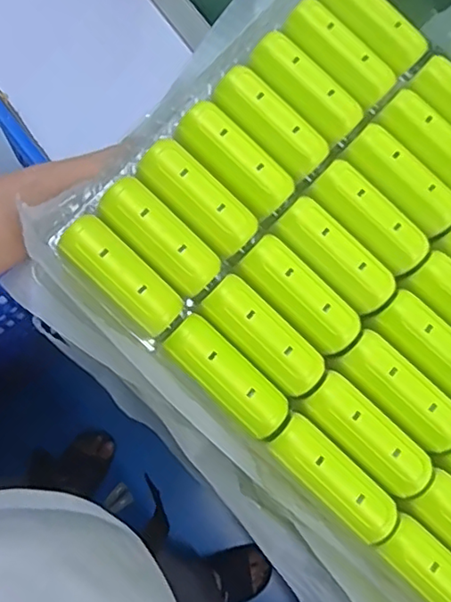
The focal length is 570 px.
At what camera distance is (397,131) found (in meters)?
0.346

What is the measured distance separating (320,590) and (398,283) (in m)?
0.225

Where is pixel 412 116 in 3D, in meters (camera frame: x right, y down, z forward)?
(0.113, -0.112, 0.344)

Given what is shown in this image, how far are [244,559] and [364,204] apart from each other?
1.219 m

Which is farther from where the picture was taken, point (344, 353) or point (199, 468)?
point (199, 468)

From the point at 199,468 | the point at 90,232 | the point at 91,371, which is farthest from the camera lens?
the point at 91,371

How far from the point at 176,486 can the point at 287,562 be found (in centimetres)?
99.9

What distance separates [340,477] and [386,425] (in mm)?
38

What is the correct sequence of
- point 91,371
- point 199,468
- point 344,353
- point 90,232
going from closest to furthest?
1. point 90,232
2. point 344,353
3. point 199,468
4. point 91,371

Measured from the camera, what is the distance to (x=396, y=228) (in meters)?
0.336

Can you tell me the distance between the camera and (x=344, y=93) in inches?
13.33

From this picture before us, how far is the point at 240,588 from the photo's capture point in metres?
1.358

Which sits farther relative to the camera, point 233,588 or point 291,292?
point 233,588

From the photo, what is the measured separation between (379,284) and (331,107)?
0.357 feet

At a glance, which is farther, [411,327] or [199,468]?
[199,468]

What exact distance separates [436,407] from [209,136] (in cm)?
19.6

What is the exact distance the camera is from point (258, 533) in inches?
16.53

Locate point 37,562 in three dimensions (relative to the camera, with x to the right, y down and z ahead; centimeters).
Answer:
(-11.5, 15.8, 35.6)

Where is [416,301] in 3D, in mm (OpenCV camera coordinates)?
(109, 0, 336)

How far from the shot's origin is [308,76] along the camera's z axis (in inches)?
13.10

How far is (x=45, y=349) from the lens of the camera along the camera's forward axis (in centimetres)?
129.8

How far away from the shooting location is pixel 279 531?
42.1cm

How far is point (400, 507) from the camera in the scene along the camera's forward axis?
33.3 centimetres
